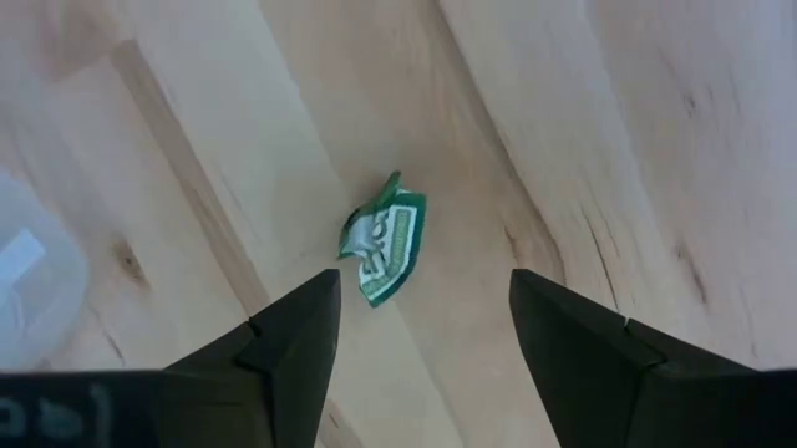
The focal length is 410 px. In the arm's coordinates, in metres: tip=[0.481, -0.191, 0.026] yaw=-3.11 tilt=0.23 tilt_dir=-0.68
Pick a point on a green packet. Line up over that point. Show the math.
Green packet: at (382, 229)
Where the gripper would land: (442, 259)
Error right in the image ~ -0.018 m
Error up in the image ~ 0.014 m
Image right, in the arm's axes = (cos(yaw), sin(yaw)) = (cos(-3.11), sin(-3.11)) = (-1.000, -0.032)
Image up, in the arm's axes = (-sin(yaw), cos(yaw)) = (0.032, -1.000)
Move = error right * image right + error up * image up = -0.018 * (-1.000, -0.032) + 0.014 * (0.032, -1.000) = (0.018, -0.013) m
Target = tip + move = (0.481, -0.191) + (0.018, -0.013) = (0.499, -0.204) m
Length of the move = sqrt(0.018**2 + (-0.013)**2) = 0.022 m
Lined up before moving (within 0.02 m)? 0.022 >= 0.02, so no
